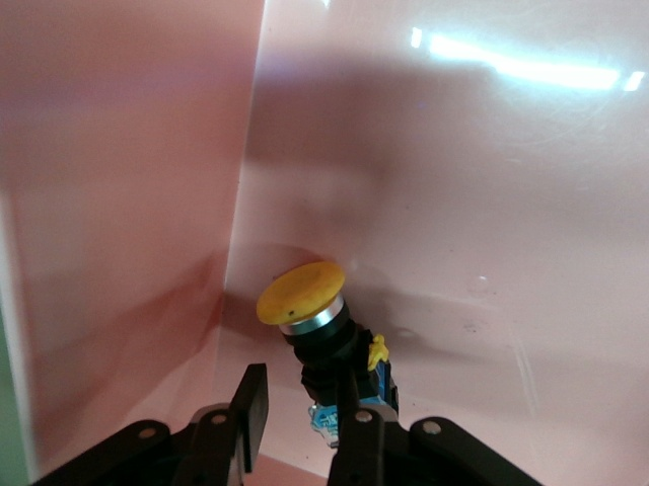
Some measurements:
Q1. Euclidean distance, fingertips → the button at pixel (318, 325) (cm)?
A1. 3.1cm

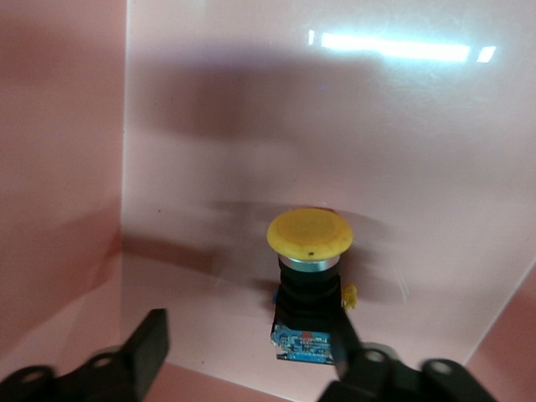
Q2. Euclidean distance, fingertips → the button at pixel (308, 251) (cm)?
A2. 5.4cm

